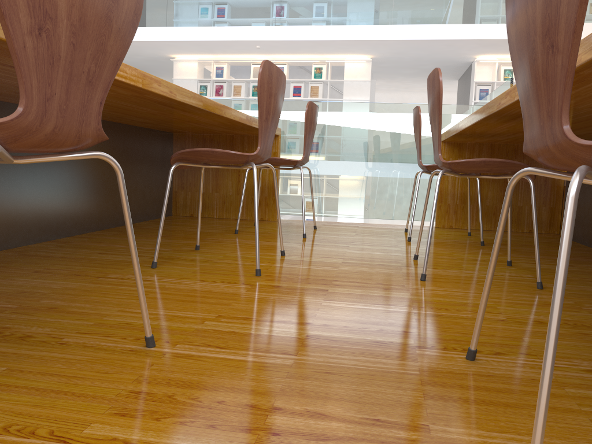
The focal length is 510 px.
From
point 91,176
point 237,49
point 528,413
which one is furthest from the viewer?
point 237,49

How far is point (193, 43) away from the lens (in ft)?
27.6

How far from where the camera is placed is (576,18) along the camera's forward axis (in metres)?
0.58

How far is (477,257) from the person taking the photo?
7.20 feet

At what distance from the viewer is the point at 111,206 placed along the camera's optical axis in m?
2.70

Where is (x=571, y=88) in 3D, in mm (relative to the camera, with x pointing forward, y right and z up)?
(624, 335, 163)

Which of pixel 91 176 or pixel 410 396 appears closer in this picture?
pixel 410 396

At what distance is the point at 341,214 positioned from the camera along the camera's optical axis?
3.46 metres

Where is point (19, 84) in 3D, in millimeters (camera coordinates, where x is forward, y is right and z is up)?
(649, -349, 174)

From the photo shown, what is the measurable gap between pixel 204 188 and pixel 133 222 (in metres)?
0.63

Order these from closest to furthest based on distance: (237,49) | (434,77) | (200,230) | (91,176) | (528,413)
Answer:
1. (528,413)
2. (434,77)
3. (91,176)
4. (200,230)
5. (237,49)

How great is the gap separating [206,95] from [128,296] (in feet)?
28.3

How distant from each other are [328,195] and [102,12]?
2.74m

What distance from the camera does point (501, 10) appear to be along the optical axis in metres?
7.52

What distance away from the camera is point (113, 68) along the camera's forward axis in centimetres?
84

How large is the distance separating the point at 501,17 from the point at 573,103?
7.05m

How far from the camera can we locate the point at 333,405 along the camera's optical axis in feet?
2.51

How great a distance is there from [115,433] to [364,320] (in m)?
0.67

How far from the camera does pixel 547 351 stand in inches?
22.8

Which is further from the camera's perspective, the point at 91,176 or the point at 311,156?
the point at 311,156

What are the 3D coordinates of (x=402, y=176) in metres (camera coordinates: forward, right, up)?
(3.40, 0.71, 0.30)

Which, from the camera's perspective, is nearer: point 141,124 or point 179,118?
point 179,118

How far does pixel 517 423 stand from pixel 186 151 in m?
1.28
